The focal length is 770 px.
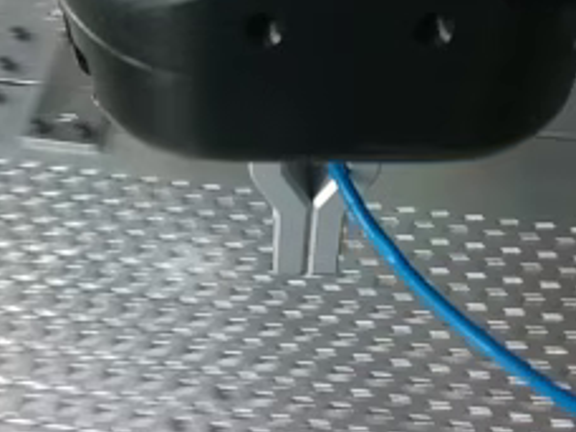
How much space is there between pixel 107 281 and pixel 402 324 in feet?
0.557

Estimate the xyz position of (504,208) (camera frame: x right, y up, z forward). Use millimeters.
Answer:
(129, 5, 468)

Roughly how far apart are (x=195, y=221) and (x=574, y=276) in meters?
0.220

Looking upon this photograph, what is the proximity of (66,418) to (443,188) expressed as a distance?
0.257m

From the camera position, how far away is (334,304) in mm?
432

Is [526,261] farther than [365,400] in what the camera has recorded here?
Yes

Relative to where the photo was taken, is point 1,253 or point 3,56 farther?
point 3,56

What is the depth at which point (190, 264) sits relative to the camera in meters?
0.446

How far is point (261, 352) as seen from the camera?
415mm

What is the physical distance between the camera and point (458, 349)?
41.7 cm

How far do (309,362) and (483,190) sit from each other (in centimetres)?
15.7

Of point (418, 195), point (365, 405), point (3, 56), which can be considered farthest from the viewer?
point (3, 56)

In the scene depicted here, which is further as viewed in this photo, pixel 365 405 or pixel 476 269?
pixel 476 269

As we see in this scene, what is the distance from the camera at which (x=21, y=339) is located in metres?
0.419

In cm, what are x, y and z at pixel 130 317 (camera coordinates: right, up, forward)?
(-8.9, -5.7, 43.0)

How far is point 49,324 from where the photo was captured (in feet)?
1.392

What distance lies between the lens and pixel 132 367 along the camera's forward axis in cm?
41.0

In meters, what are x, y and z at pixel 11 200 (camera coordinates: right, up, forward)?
(-0.172, 0.009, 0.471)

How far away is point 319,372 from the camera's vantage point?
40.9 centimetres

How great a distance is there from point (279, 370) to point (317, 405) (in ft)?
0.090

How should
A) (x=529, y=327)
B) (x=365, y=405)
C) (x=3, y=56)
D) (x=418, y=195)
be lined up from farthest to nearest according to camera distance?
(x=3, y=56) > (x=418, y=195) > (x=529, y=327) > (x=365, y=405)

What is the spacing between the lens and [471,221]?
46.3 cm

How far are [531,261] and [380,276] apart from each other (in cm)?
8.7
